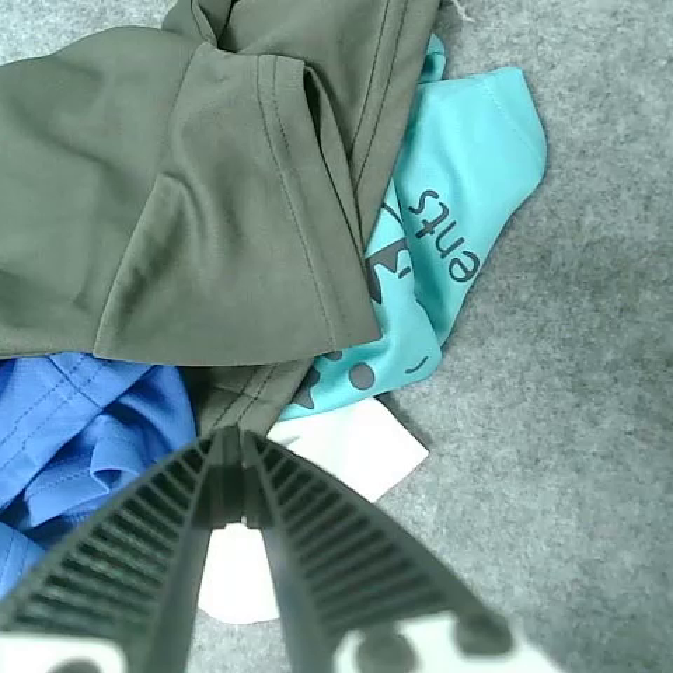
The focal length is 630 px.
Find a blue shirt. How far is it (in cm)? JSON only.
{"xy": [0, 436], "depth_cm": 22.8}
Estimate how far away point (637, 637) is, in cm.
25.4
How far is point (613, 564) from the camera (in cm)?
25.7
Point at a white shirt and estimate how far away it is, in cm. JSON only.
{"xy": [351, 450], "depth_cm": 25.9}
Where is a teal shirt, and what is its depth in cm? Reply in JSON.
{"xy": [450, 237], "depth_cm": 26.0}
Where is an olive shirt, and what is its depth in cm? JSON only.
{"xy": [112, 212], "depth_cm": 24.4}
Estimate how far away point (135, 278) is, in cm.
22.9
